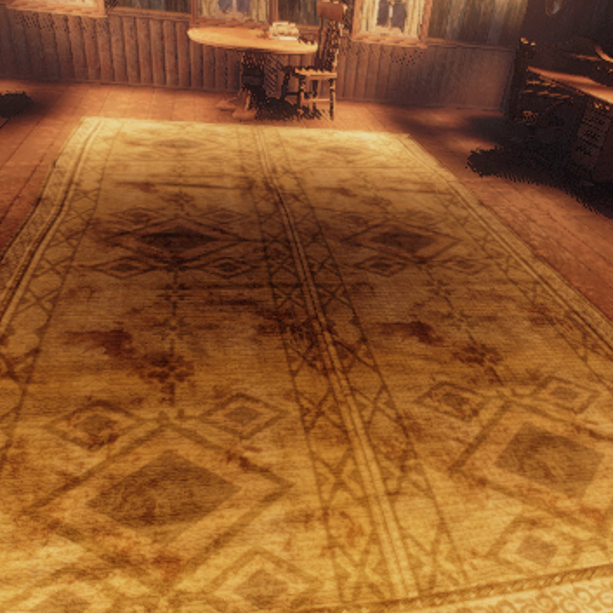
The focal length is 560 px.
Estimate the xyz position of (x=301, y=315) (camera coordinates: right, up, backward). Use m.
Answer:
(-0.02, -0.05, -2.99)

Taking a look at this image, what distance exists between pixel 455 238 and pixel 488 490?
229 centimetres

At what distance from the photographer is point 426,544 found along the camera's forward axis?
186 cm

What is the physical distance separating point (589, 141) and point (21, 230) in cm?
494

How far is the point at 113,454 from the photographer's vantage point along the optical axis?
2107 millimetres

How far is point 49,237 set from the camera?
11.6 ft

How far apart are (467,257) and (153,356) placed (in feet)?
7.24

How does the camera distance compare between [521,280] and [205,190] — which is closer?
[521,280]

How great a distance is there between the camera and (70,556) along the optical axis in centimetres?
175

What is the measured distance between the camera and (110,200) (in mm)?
4068

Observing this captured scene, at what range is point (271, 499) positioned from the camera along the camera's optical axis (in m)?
1.97

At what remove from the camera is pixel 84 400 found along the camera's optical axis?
7.65 feet

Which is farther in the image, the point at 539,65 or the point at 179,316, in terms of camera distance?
the point at 539,65

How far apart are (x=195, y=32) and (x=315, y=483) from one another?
561 centimetres

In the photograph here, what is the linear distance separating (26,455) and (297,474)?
989 millimetres

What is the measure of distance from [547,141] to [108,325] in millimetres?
5973

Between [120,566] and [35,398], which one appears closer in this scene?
[120,566]

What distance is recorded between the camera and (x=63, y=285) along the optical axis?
120 inches

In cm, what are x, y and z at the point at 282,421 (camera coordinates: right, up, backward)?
(-9, -48, -231)

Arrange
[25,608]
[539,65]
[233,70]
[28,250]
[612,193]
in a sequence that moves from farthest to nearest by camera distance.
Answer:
[233,70] > [539,65] > [612,193] > [28,250] > [25,608]

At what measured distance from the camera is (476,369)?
8.89 feet

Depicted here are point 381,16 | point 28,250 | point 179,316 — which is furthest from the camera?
point 381,16

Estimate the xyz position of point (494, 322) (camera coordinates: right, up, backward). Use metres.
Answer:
(1.07, -0.09, -3.09)
